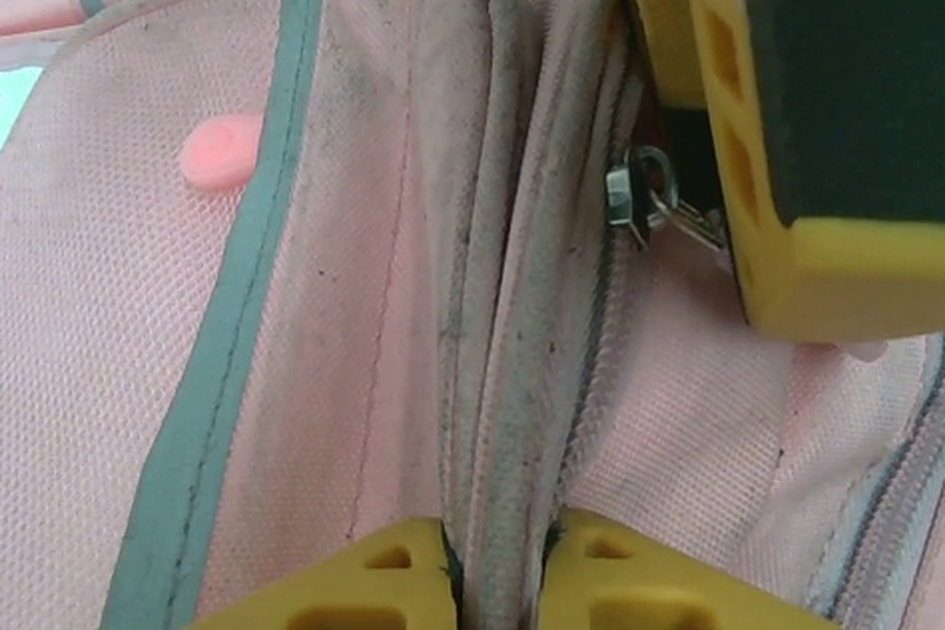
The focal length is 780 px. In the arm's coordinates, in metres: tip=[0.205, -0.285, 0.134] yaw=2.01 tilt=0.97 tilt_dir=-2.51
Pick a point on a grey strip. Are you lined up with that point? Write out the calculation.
Grey strip: at (156, 585)
Where the gripper would land if lowered straight down: (493, 549)
Gap right in the picture ≈ -0.055 m
Gap up in the picture ≈ -0.002 m
Picture right, in the arm's axes = (cos(yaw), sin(yaw)) = (cos(2.01), sin(2.01)) = (-0.425, 0.905)
Picture up, in the arm's axes = (-sin(yaw), cos(yaw)) = (-0.905, -0.425)
Move = gap right × picture right + gap up × picture up = -0.055 × (-0.425, 0.905) + (-0.002) × (-0.905, -0.425) = (0.025, -0.049) m
Target = tip + move = (0.205, -0.285) + (0.025, -0.049) = (0.230, -0.334) m
Length of the move = √(0.025² + (-0.049)²) = 0.055 m
Lined up (within 0.02 m)? 0.055 ≥ 0.02, so no
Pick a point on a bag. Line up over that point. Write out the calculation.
Bag: at (284, 290)
Where the gripper would land if lowered straight down: (493, 549)
Gap right in the picture ≈ -0.037 m
Gap up in the picture ≈ 0.042 m
Picture right, in the arm's axes = (cos(yaw), sin(yaw)) = (cos(2.01), sin(2.01)) = (-0.425, 0.905)
Picture up, in the arm's axes = (-sin(yaw), cos(yaw)) = (-0.905, -0.425)
Move = gap right × picture right + gap up × picture up = -0.037 × (-0.425, 0.905) + 0.042 × (-0.905, -0.425) = (-0.022, -0.051) m
Target = tip + move = (0.205, -0.285) + (-0.022, -0.051) = (0.183, -0.336) m
Length of the move = √((-0.022)² + (-0.051)²) = 0.056 m
Lined up to begin with (within 0.02 m)? 0.056 ≥ 0.02, so no
